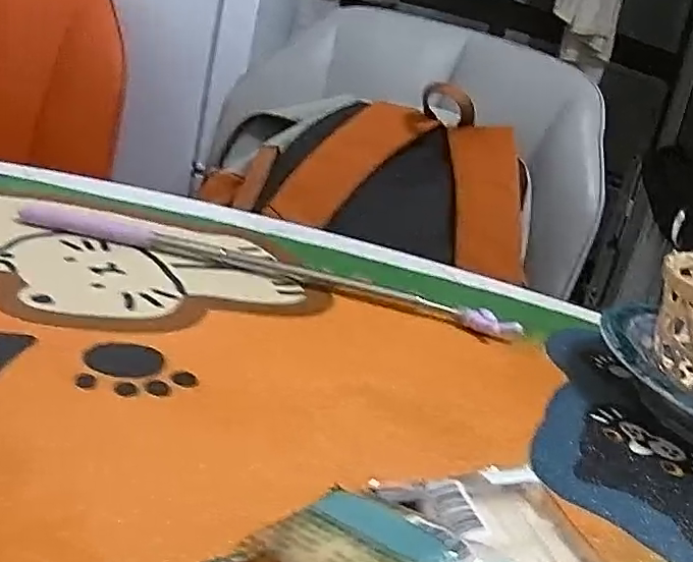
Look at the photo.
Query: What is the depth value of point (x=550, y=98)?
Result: ~0.854 m
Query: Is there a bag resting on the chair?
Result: Yes, there is a bag on the chair.
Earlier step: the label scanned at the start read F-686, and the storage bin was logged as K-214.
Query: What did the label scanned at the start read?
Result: F-686
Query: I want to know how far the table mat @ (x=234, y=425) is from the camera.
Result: ~0.302 m
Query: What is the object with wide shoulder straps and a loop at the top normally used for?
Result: Carrying belongings on your back
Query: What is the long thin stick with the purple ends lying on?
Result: A table with an orange cartoon-patterned cover
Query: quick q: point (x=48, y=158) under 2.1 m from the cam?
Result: Yes
